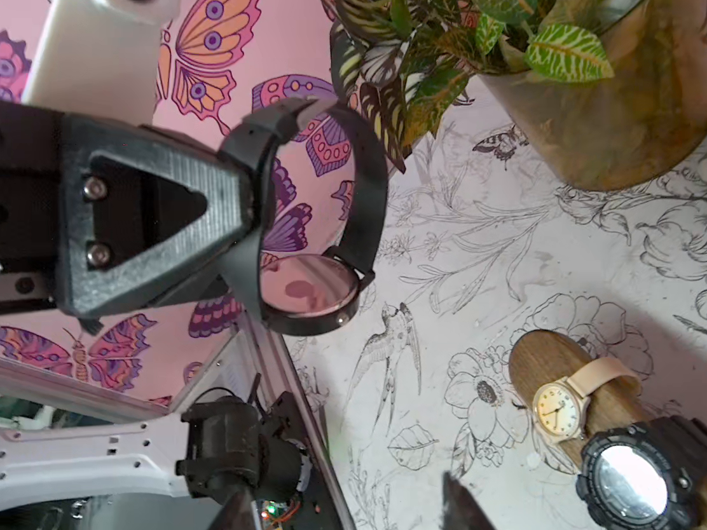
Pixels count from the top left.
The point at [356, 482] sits 45.4cm from the camera.
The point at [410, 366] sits 47.0cm from the camera.
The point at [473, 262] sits 47.3cm from the camera.
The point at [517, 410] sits 37.5cm from the camera.
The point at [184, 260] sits 13.0cm from the camera.
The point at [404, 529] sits 39.8cm from the camera.
